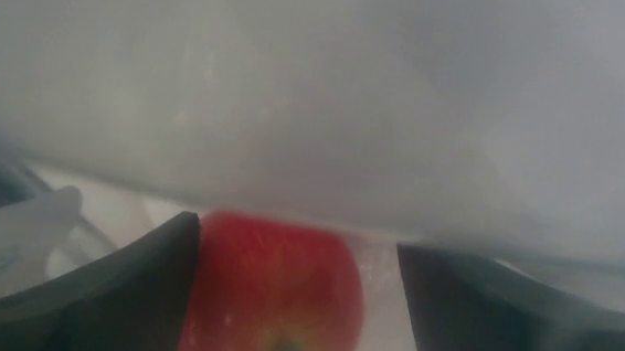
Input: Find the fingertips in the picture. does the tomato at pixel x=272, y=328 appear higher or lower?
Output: lower
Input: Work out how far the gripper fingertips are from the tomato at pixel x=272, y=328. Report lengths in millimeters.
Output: 37mm
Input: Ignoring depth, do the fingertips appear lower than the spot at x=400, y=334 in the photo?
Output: no
